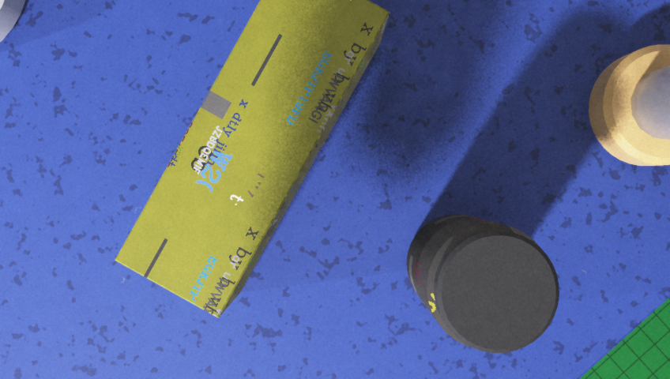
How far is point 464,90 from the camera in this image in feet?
1.672

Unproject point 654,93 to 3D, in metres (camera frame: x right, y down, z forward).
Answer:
(0.169, -0.051, 0.439)

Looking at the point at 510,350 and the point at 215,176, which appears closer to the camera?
the point at 510,350

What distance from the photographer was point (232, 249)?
0.413 m

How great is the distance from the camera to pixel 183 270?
413 mm

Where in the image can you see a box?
(251, 146)

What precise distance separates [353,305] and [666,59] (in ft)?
0.765

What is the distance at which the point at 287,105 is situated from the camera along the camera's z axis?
0.413 meters

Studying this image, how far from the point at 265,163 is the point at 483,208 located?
16.1 centimetres

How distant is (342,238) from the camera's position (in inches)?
20.10

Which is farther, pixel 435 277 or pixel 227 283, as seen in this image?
pixel 227 283

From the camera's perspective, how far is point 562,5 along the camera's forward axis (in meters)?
0.509

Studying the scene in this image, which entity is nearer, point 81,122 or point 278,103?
point 278,103

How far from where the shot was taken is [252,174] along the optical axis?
413mm

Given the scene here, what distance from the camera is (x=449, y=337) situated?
1.677 ft

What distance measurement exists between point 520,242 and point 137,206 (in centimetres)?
24.7

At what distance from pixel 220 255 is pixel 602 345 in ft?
0.822

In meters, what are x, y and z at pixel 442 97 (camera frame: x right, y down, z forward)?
(0.066, -0.057, 0.510)
